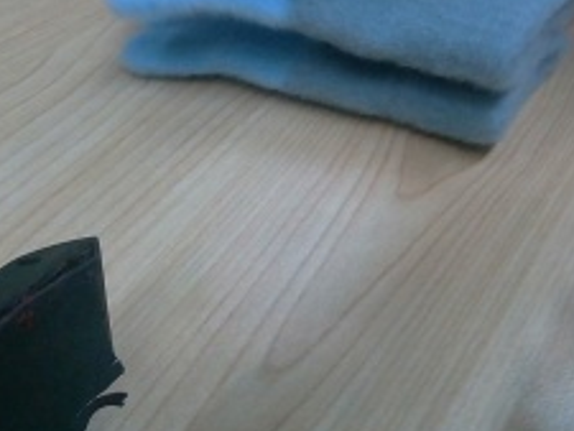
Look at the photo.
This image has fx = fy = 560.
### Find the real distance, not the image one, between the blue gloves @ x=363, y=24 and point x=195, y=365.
10.2 centimetres.

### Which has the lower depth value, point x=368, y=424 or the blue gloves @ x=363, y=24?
Point x=368, y=424.

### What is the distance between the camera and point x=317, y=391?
11.6 centimetres.

